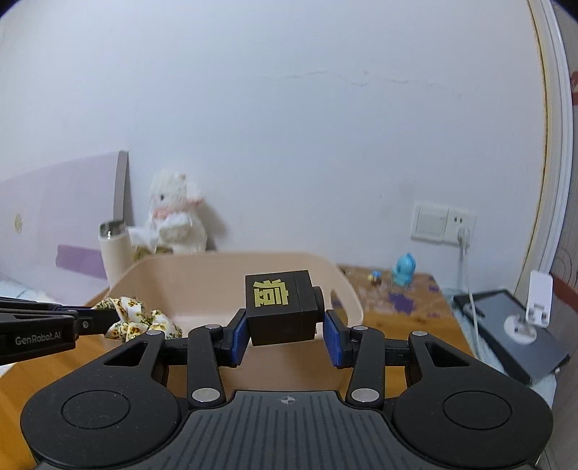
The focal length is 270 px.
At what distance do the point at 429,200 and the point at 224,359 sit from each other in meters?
0.62

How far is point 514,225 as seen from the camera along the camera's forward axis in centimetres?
53.4

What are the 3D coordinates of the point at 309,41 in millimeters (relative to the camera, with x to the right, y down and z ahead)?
(51, -492, 478)

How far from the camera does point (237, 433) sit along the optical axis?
4.5 cm

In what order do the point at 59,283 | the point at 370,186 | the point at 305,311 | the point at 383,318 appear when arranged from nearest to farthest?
the point at 305,311
the point at 383,318
the point at 370,186
the point at 59,283

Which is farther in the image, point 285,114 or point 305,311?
point 285,114

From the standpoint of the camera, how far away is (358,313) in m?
0.28

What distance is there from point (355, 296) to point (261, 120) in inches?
18.61

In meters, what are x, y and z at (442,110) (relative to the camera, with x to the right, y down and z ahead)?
(0.357, -0.332, 0.482)

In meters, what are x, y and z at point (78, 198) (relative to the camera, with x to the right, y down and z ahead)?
(-0.671, -0.181, 0.665)

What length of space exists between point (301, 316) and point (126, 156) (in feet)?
2.56

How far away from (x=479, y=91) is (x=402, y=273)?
496 mm

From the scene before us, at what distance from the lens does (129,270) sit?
1.113ft

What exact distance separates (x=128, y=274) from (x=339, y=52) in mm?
612

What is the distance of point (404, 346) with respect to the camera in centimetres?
8.8

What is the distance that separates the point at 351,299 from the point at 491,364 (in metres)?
0.39

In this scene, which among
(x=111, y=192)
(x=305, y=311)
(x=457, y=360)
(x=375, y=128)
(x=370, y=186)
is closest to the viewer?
(x=457, y=360)

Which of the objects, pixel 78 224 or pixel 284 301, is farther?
pixel 78 224

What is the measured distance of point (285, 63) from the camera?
1.675 ft

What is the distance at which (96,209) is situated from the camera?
0.66 meters

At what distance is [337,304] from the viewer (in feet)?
1.21

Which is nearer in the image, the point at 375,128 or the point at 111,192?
the point at 375,128

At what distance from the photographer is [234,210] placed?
2.197ft
